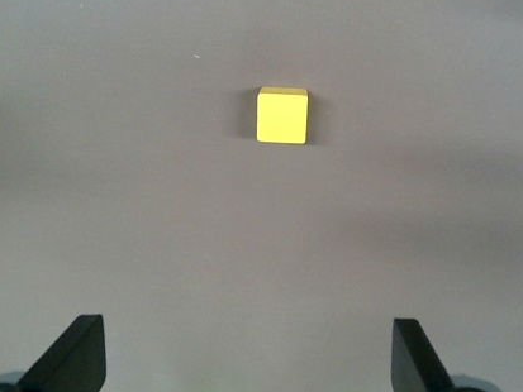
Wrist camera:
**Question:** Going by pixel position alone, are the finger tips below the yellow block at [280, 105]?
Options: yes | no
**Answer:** yes

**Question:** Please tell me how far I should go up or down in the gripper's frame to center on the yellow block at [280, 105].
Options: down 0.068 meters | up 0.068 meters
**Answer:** up 0.068 meters

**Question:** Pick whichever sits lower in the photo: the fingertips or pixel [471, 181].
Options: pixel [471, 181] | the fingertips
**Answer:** the fingertips

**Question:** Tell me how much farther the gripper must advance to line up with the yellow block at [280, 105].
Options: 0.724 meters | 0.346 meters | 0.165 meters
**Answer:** 0.346 meters

